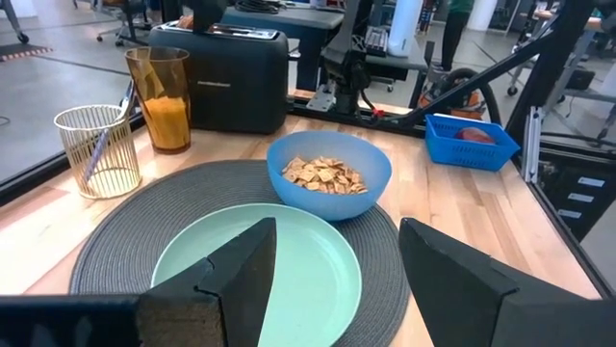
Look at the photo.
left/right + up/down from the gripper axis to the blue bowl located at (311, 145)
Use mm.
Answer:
10 mm left and 71 mm down
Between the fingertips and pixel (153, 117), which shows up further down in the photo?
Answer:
The fingertips
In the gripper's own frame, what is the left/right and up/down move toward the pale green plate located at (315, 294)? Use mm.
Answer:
6 mm left and 162 mm down
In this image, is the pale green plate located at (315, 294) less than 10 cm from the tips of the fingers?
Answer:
No
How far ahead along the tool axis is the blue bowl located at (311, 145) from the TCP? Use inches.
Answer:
Roughly 15.9 in
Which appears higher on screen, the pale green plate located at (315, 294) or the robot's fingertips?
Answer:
The robot's fingertips
